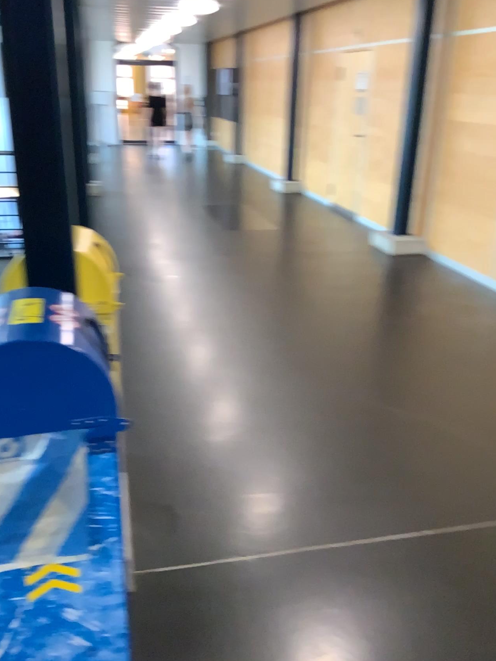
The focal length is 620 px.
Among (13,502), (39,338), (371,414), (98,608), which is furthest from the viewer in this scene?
(371,414)

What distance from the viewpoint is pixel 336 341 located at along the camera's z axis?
4.16 meters

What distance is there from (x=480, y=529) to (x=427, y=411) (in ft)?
3.07

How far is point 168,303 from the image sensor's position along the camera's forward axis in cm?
475

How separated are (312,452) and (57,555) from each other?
1579 millimetres

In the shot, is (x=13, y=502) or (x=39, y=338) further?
(x=13, y=502)

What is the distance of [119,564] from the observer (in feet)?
5.21

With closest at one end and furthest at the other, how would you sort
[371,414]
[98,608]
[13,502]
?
[13,502]
[98,608]
[371,414]

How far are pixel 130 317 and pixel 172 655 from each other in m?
2.84

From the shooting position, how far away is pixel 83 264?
1.86m

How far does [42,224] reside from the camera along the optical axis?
5.98 ft

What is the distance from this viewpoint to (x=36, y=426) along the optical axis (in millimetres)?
1395

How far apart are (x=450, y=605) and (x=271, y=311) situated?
281 cm

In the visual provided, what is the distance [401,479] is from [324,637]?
0.95 m

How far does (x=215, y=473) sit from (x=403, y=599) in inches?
37.5

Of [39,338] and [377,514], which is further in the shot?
[377,514]

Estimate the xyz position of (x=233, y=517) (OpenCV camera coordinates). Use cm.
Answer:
(-6, 73, 245)

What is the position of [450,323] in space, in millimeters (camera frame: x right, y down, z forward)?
(1458, -49, 4477)

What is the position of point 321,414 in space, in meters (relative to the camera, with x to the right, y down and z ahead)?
(0.38, 0.44, 3.25)

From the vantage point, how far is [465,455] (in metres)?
2.90

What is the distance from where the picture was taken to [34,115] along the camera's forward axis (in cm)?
171

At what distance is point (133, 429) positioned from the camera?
3006mm

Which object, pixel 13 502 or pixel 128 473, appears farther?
pixel 128 473
